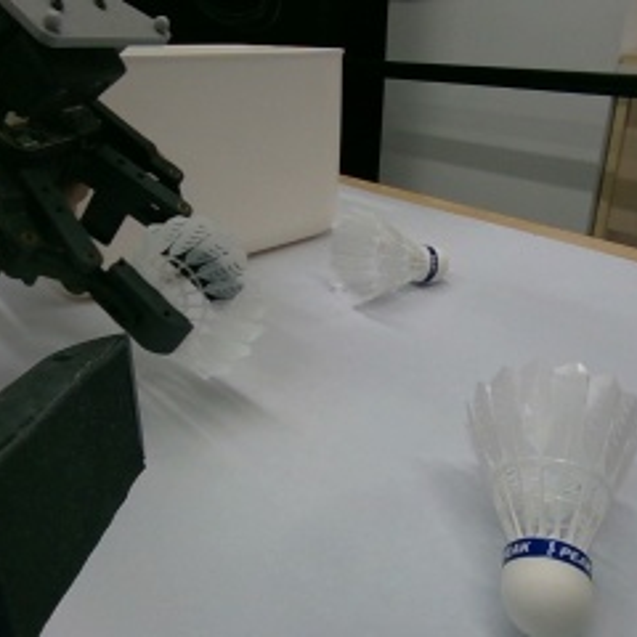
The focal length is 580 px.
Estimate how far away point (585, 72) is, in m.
1.09
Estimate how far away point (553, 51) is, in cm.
136.4
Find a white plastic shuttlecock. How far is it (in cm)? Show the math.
Location: (556, 420)
Endpoints: (545, 366), (591, 603)
Size in pixels = sqrt((591 - 545)**2 + (603 - 366)**2) = 241 px
True size ~ 7.5 cm
Depth = focal length * true size / size in pixels = 580 * 7.5 / 241 = 18.0 cm
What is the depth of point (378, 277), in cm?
37.1
